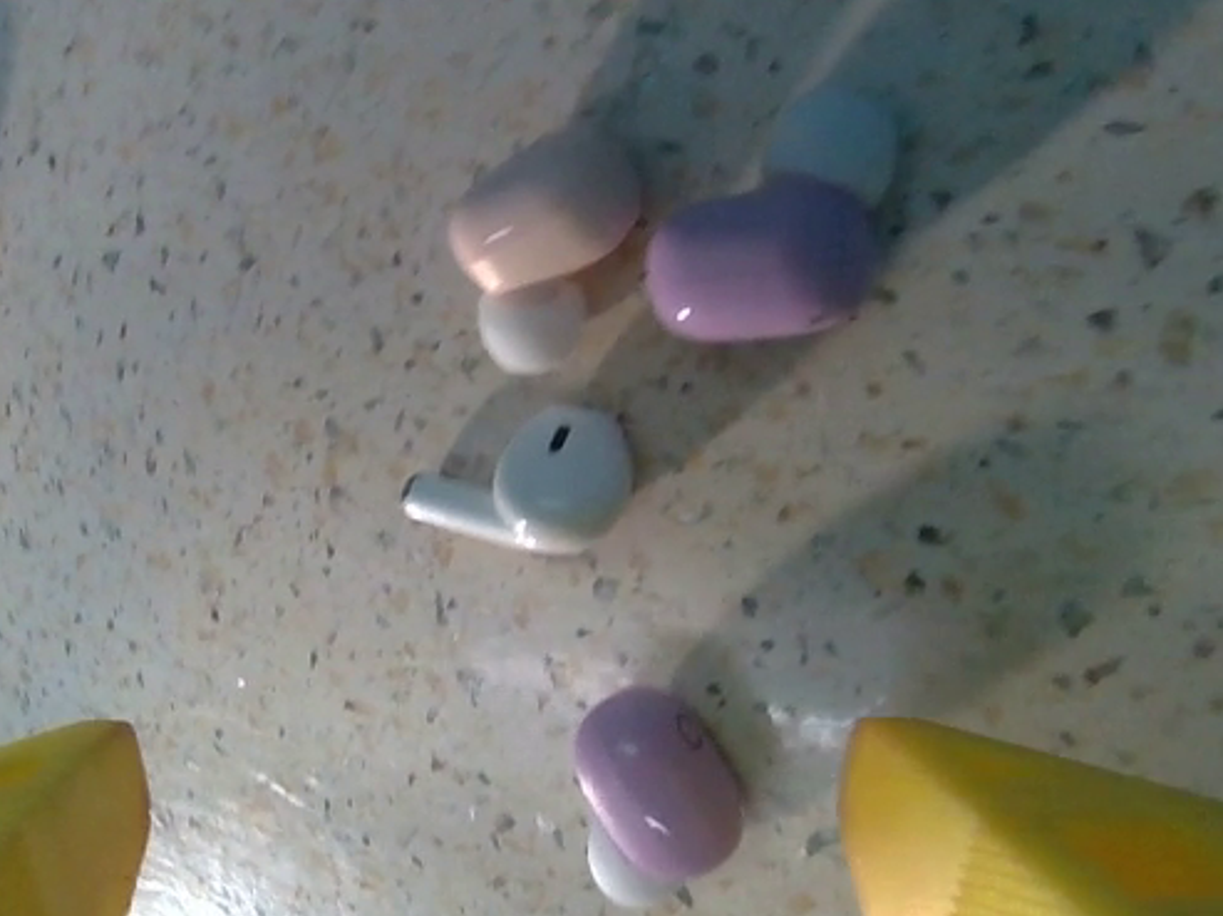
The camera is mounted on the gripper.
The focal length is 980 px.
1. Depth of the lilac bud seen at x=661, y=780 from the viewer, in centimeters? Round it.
~11 centimeters
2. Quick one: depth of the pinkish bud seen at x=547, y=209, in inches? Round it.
~4 inches
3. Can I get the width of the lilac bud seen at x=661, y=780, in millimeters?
~17 millimeters
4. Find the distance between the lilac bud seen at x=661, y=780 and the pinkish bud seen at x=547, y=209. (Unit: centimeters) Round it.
~6 centimeters
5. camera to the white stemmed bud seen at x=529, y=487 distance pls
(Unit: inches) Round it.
~4 inches
